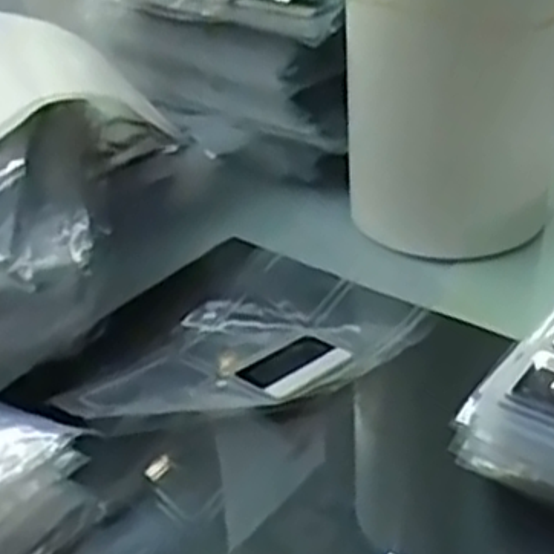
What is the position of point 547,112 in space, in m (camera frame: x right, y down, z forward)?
(0.164, -0.100, 0.581)

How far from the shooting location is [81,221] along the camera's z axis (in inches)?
19.76

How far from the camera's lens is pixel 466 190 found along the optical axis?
605mm

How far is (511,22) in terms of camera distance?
0.540 meters

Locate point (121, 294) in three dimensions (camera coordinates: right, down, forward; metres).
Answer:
(-0.082, 0.010, 0.542)

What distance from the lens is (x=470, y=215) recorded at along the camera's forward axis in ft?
2.007

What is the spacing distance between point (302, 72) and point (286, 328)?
182 millimetres

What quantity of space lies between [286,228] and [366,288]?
0.079 metres

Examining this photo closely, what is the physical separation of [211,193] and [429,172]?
14.7 cm

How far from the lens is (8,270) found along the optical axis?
46.1 centimetres

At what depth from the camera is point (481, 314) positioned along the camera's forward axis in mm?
542

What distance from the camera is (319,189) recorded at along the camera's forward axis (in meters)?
0.664

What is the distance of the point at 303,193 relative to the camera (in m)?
0.666

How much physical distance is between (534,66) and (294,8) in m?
0.148

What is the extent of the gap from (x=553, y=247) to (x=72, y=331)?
30.6cm

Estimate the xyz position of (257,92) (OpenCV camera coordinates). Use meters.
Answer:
(-0.011, -0.121, 0.650)

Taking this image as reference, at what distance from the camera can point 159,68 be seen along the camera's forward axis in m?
0.724
